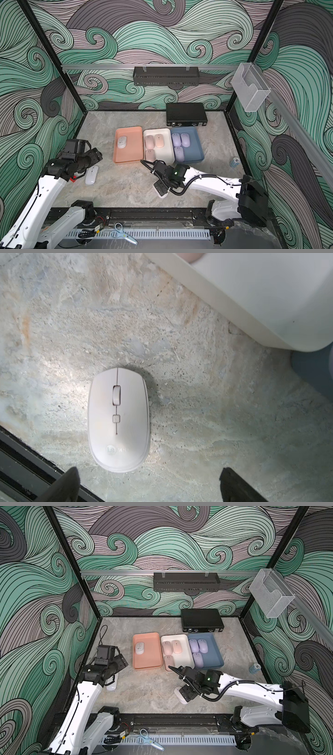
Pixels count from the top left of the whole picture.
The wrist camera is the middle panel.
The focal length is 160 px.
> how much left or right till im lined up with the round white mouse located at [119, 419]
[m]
left 0.026 m
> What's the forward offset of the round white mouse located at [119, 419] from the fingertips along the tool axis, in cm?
5.0 cm
